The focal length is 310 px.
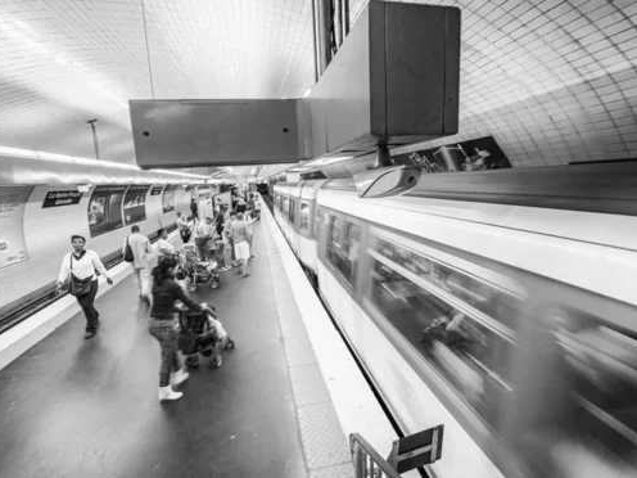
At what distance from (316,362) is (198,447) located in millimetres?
1407

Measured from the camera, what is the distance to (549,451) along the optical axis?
118 centimetres

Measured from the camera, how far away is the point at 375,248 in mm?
2979

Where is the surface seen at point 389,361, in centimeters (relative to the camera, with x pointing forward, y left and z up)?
(260, -59, -101)

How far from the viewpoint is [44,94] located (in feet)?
26.5

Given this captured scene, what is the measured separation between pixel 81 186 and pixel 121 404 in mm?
5841

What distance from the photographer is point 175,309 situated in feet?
10.7

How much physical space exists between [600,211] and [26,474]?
4.12 meters

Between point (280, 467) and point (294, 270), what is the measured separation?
16.2 ft

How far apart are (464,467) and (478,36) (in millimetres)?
4853

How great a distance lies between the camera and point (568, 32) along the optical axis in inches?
139

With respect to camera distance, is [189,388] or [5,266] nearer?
[189,388]

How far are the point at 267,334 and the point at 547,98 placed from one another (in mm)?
5293

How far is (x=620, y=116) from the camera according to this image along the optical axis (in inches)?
163

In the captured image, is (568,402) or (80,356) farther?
(80,356)

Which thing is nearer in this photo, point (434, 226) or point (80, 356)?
point (434, 226)

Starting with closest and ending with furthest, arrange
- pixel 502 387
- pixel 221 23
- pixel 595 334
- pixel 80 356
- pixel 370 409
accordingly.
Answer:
pixel 595 334
pixel 502 387
pixel 370 409
pixel 80 356
pixel 221 23

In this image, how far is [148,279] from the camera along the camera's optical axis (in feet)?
19.4

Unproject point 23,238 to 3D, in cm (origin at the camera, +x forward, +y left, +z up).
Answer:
(631, 594, 1)

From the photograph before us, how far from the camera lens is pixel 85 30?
17.6 feet

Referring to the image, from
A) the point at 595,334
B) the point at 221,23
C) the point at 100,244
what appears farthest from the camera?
the point at 100,244

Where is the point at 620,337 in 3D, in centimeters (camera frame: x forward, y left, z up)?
(97, -93, -30)

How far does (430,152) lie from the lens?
708 centimetres
